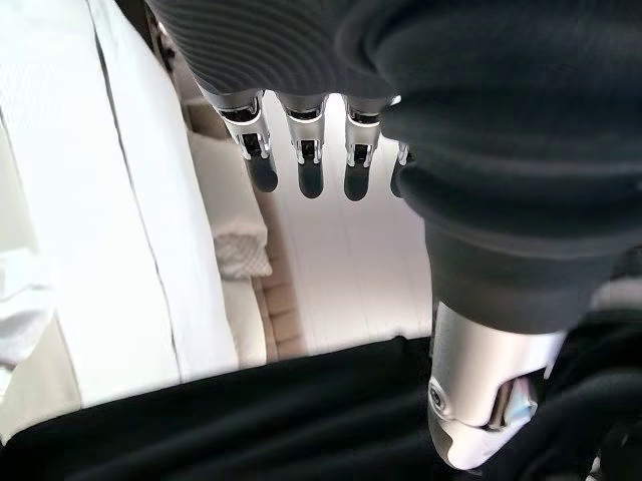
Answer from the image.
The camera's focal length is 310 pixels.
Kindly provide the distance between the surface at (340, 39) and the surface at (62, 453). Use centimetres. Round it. 25 cm
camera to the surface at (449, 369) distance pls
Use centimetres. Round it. 8 cm
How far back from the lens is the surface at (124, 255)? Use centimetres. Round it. 73 cm
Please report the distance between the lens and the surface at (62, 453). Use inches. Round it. 7 in
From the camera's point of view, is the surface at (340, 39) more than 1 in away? Yes
